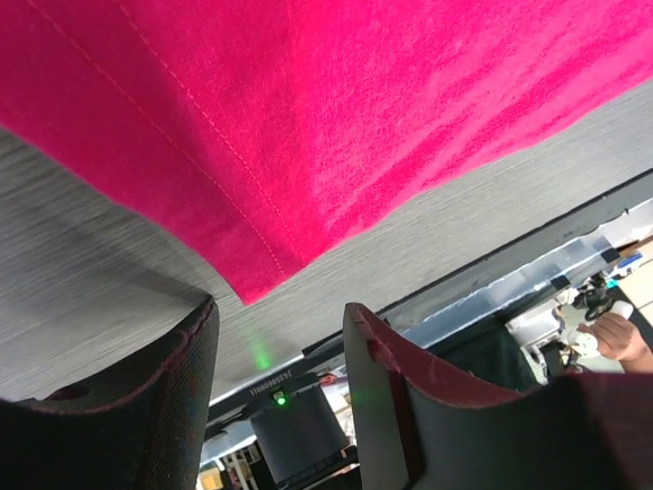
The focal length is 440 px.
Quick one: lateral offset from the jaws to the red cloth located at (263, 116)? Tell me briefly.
Best guess: 0.002 m left.
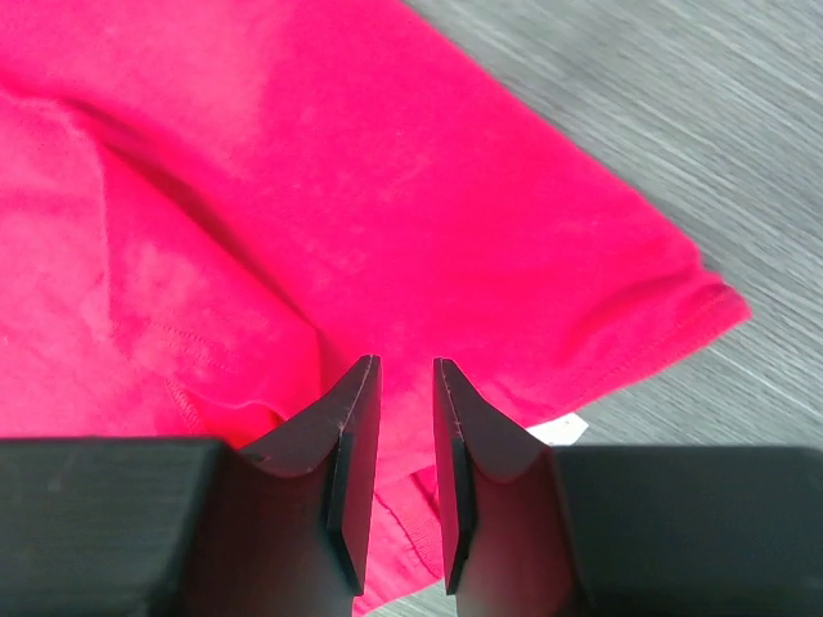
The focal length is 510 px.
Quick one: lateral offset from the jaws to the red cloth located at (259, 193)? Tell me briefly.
Best guess: 0.061 m left.
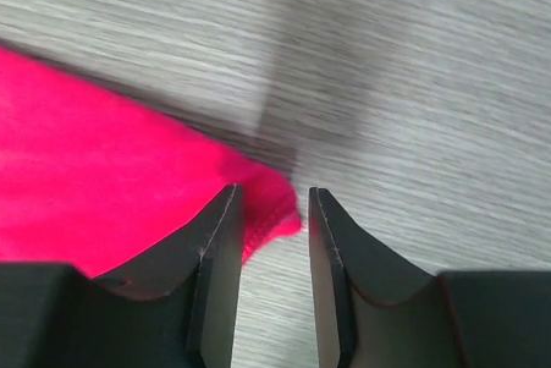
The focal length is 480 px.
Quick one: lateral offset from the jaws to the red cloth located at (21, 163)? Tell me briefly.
Best guess: 0.092 m left.
